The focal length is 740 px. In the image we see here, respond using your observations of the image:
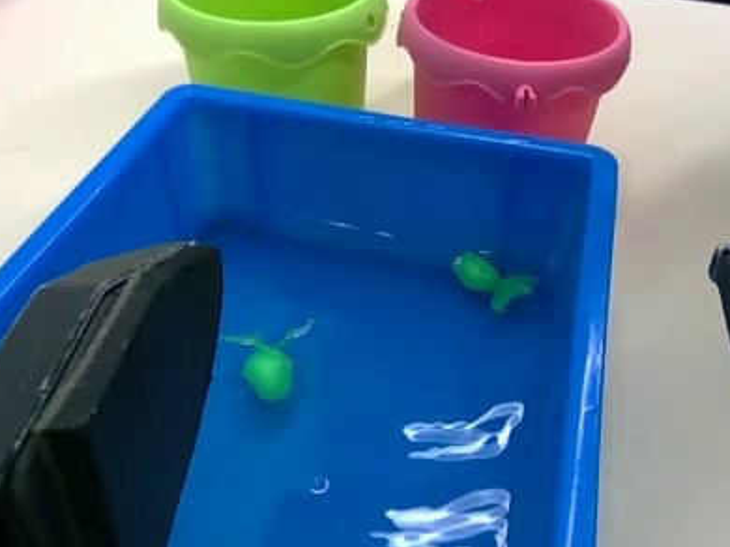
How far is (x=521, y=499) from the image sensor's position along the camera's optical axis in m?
0.245

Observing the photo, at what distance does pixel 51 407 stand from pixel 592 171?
26.2 centimetres

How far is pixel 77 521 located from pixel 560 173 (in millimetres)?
273

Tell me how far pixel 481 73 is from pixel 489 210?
0.192ft

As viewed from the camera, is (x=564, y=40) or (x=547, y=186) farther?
(x=564, y=40)

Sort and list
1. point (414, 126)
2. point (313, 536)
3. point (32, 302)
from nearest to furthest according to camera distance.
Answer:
point (32, 302) < point (313, 536) < point (414, 126)

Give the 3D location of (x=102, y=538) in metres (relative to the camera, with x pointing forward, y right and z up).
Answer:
(0.064, -0.023, -0.023)

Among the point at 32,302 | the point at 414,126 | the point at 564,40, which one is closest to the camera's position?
the point at 32,302

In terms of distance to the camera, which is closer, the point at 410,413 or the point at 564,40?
the point at 410,413

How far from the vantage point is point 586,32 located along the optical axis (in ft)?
1.247

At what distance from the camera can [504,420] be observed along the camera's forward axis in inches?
10.72

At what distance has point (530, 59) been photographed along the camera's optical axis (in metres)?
0.406

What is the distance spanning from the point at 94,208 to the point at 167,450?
21.4 cm

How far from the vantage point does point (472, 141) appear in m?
0.307

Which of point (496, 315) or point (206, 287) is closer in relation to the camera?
point (206, 287)

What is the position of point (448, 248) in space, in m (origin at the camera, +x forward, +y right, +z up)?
(0.338, 0.038, 0.012)

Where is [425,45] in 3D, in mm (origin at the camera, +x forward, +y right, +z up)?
(336, 27, 102)

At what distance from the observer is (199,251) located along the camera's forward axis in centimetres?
9.0

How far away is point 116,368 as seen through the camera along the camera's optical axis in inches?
2.54

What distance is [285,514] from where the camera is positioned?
0.812ft

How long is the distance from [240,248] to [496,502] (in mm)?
170

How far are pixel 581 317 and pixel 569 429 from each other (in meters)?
0.042

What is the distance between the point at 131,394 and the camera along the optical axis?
0.067 meters
